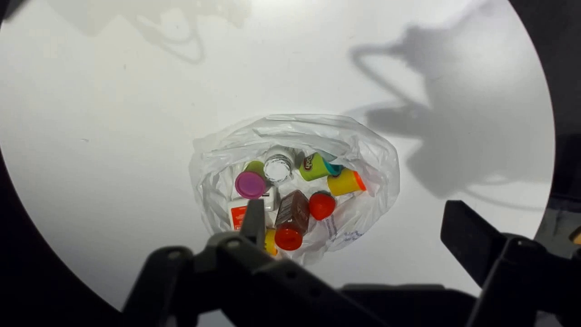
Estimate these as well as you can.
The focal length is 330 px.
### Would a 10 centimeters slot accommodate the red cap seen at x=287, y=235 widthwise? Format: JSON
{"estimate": true}

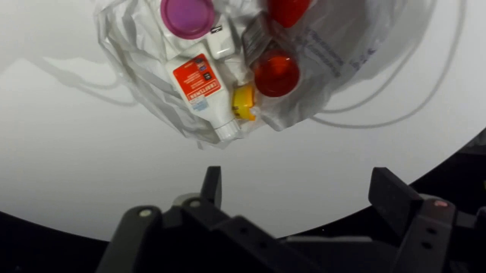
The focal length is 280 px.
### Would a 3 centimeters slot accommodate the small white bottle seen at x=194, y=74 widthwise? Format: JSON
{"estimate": false}

